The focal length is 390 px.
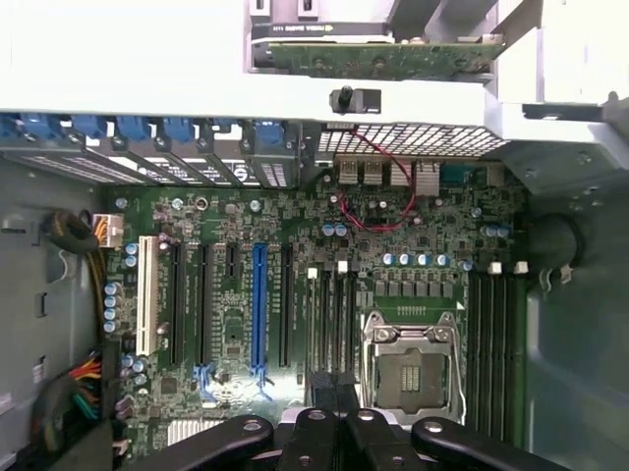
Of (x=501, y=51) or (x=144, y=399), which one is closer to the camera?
(x=501, y=51)

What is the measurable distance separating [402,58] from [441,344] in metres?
0.205

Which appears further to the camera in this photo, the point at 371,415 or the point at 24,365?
the point at 24,365

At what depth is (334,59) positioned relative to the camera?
0.254 metres

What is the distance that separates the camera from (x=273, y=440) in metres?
0.093

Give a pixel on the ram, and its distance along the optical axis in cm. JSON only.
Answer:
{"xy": [337, 322], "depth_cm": 29.4}

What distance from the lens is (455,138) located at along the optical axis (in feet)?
0.728

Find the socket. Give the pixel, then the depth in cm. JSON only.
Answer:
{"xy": [413, 365], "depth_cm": 29.4}

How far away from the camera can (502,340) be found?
29.7 centimetres

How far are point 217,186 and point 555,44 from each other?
228 mm

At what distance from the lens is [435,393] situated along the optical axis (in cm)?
29.4

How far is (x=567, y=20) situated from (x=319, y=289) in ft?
0.719

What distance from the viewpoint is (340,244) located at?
0.296 meters

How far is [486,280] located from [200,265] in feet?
0.709

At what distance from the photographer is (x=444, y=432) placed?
92 millimetres

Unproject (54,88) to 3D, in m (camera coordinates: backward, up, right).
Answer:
(-0.141, 0.056, -0.096)

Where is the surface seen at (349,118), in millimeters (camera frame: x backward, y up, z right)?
(-148, 47, 14)

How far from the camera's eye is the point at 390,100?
0.483 feet

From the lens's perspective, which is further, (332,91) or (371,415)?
(332,91)
